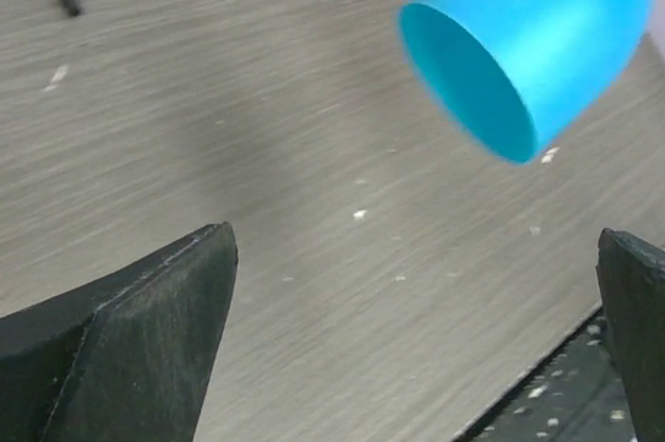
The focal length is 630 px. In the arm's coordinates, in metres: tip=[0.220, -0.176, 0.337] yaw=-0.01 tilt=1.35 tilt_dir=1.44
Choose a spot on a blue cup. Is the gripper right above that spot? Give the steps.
Blue cup: pixel (521, 32)
Spot straight below the gripper: (176, 375)
Gap right in the picture ≈ 0.050 m
Gap up in the picture ≈ 0.086 m
Picture right, in the arm's axes = (cos(yaw), sin(yaw)) = (cos(-0.01), sin(-0.01)) = (1.000, -0.010)
Picture up, in the arm's axes = (-sin(yaw), cos(yaw)) = (0.010, 1.000)
Move = gap right × picture right + gap up × picture up = 0.050 × (1.000, -0.010) + 0.086 × (0.010, 1.000) = (0.051, 0.085) m
Goal = tip + move = (0.220, -0.176) + (0.051, 0.085) = (0.271, -0.091) m
Length of the move = √(0.051² + 0.085²) = 0.099 m
Lined up (within 0.02 m)? 0.099 ≥ 0.02, so no
